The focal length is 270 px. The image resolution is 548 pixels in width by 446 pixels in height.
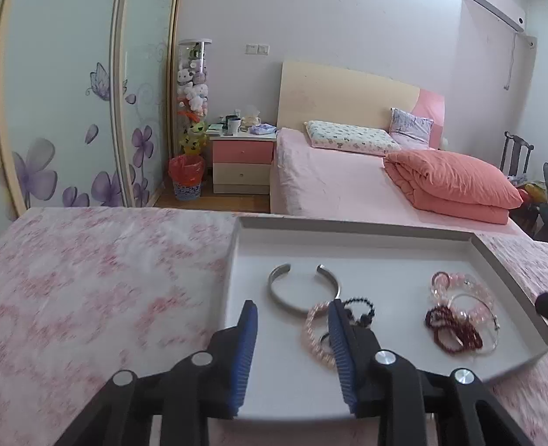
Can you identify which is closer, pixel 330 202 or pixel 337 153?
pixel 330 202

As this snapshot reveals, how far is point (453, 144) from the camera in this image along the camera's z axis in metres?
2.171

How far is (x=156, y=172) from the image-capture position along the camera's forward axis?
1862 mm

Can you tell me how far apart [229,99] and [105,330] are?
211.0cm

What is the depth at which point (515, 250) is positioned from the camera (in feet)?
1.116

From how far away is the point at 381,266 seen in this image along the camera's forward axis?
0.280 meters

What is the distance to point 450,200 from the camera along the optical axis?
104.4 centimetres

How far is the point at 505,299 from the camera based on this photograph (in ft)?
0.743

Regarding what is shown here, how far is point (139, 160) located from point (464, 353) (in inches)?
71.32

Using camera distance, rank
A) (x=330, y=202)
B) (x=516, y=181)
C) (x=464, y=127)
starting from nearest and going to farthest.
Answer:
(x=330, y=202) → (x=516, y=181) → (x=464, y=127)

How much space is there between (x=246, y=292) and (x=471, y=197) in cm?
124.8

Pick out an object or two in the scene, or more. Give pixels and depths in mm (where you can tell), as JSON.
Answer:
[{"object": "floral bedspread", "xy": [88, 289], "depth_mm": 218}, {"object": "silver cuff", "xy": [289, 293], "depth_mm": 239}, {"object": "pink bracelet", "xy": [469, 293]}, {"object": "white tray", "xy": [250, 236], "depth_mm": 290}]

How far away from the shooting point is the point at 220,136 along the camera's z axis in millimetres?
1810

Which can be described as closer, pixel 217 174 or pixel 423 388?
pixel 423 388

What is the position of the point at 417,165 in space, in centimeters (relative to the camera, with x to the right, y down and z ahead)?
(67.9, -28.8, 113.5)

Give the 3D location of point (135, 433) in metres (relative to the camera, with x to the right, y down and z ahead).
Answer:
(-0.038, 0.054, 0.047)

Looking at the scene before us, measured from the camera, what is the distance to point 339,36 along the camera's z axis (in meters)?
1.718

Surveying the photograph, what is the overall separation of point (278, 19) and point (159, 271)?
215.7cm
